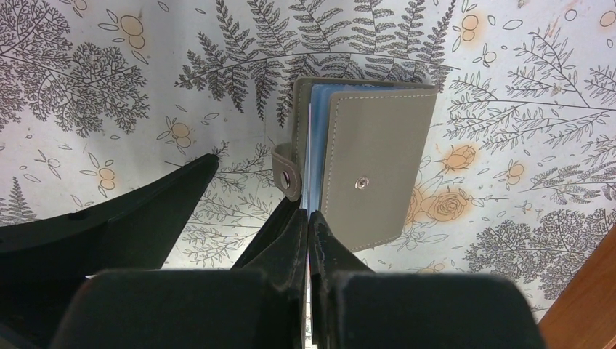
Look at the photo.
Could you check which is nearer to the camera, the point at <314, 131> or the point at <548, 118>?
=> the point at <314, 131>
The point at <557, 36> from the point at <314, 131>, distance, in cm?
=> about 15.0 centimetres
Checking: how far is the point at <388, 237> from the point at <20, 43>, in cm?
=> about 23.4 centimetres
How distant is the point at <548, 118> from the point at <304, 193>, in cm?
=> about 16.5 centimetres
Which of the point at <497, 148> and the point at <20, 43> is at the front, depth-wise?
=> the point at <20, 43>
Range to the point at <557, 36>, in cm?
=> about 17.6 centimetres
